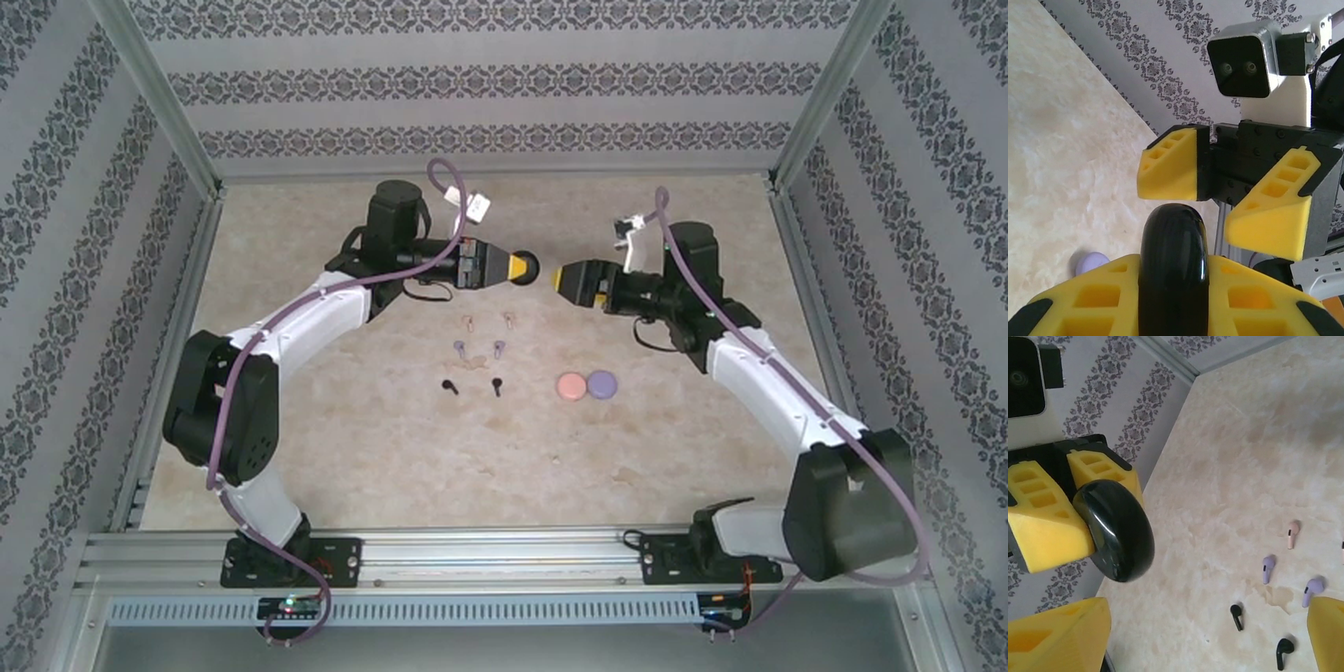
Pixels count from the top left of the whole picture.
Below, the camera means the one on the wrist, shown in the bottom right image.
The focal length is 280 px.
For a 50 millimeters opening, is the glossy black round charging case near <1116, 530> narrow enough? yes
Tell me how long the glossy black round charging case near <1116, 530> is, end to end. Reply in plain English. I'd guess 46 millimeters.
From the camera, how far is the glossy black round charging case near <1116, 530>? Reply in plain English. It's roughly 109 millimeters from the lens.
